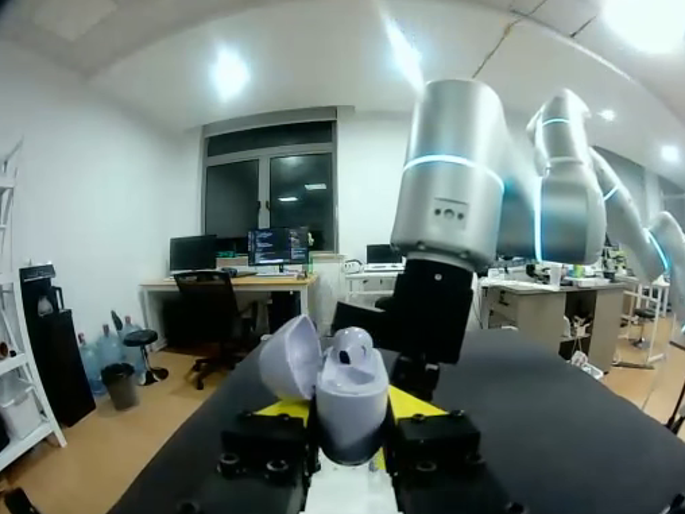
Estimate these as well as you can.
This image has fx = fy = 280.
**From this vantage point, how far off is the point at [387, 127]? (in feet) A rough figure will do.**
It's about 9 ft away.

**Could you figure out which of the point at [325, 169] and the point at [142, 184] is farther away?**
The point at [325, 169] is more distant.

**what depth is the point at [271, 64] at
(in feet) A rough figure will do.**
I'd say 6 ft.

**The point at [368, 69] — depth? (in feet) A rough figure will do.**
About 7 ft.

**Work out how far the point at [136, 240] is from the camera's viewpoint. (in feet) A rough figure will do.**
Its depth is about 7 ft.

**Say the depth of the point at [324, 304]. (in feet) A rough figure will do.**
That's 9 ft.

